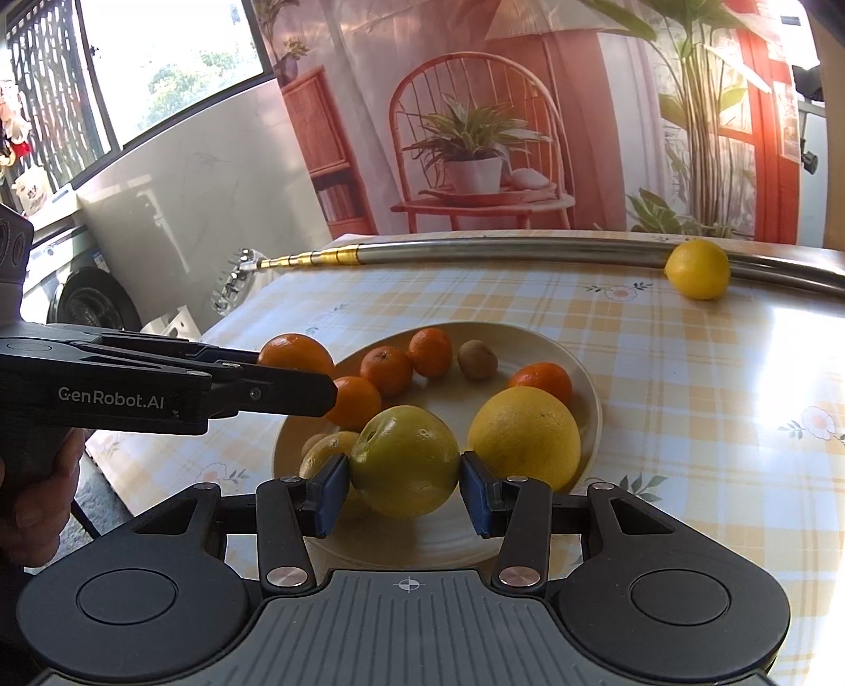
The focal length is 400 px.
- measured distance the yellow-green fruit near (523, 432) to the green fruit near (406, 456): 2.3 inches
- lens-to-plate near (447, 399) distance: 10.6 inches
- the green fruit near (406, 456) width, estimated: 1.5 inches
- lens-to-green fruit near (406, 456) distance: 5.1 inches
